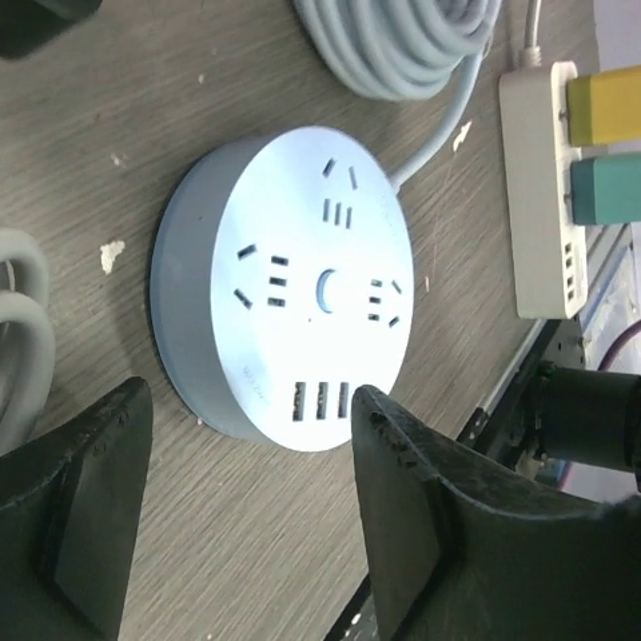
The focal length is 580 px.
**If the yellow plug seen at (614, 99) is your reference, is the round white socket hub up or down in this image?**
down

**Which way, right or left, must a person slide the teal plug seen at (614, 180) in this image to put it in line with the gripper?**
left

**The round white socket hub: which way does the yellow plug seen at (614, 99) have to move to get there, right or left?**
left

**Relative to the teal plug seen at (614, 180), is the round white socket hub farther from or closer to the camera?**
closer

